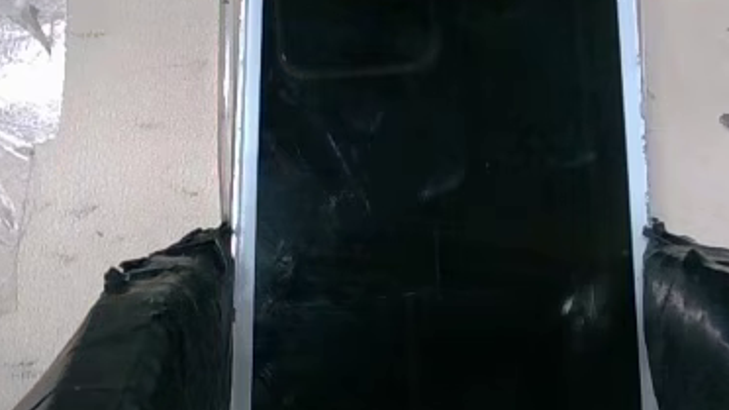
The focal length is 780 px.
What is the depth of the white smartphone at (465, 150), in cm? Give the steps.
Physical size ≈ 5.5 cm
Edges: (232, 155), (641, 147)
Size in pixels = √((641 − 232)² + (155 − 147)²) = 409 px
Distance from the camera = focal length × physical size ÷ size in pixels = 780 × 5.5 ÷ 409 = 10.5 cm
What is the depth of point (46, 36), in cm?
11.1
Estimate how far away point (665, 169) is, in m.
0.116
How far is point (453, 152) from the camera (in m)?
0.101
